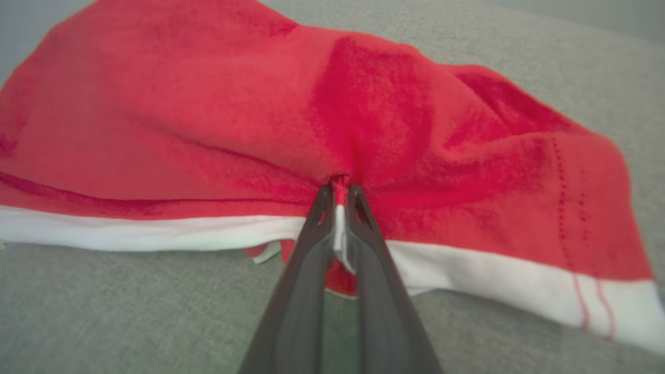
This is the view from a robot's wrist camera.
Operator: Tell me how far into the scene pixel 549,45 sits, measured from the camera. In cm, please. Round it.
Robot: It's 13 centimetres away.
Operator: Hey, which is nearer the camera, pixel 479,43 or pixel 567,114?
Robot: Pixel 567,114 is closest.
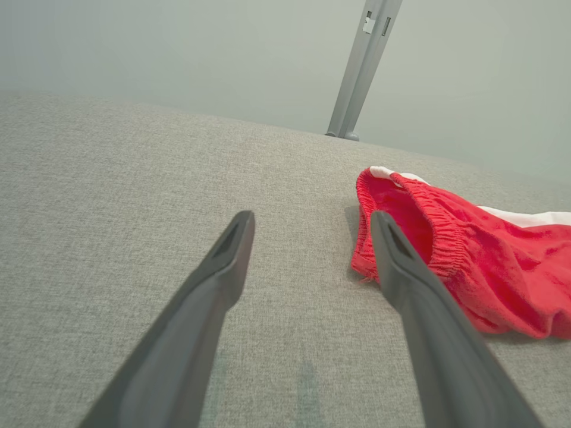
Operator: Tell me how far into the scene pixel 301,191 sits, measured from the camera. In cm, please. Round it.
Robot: It's 26 centimetres away.
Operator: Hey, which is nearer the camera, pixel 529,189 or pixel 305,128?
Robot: Pixel 529,189 is closest.
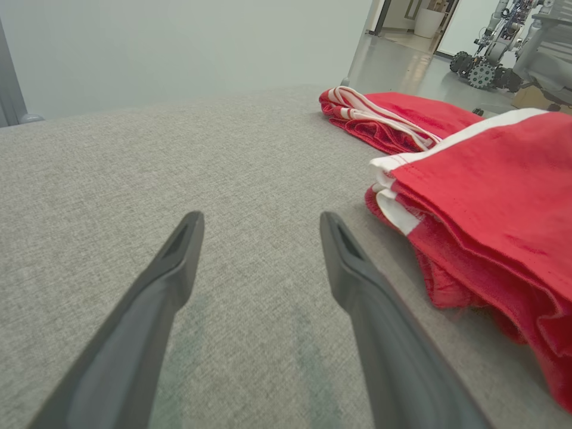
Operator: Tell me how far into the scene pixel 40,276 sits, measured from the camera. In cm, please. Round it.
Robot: It's 11 centimetres away.
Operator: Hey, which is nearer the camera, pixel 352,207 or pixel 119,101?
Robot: Pixel 352,207 is closest.
